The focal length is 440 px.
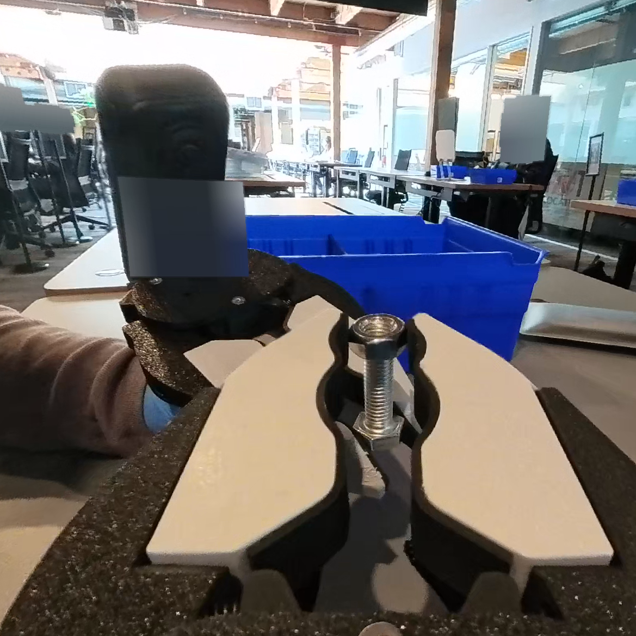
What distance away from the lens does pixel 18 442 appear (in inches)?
10.84

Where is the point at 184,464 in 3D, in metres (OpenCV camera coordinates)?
(-0.022, 0.026, 0.078)

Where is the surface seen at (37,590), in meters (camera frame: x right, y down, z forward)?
(-0.036, 0.037, 0.061)

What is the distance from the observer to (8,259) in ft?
13.976

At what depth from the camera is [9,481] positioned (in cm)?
25.7

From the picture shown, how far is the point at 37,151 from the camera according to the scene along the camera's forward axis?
4.786 meters

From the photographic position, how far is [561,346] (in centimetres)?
39.9

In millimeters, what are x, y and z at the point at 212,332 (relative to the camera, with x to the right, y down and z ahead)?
(-43, 8, 199)

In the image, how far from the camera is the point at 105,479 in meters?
0.253

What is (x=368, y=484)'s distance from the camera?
14.1 centimetres

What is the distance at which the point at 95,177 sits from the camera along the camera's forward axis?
17.159 ft

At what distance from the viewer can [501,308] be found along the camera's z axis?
33.9 cm
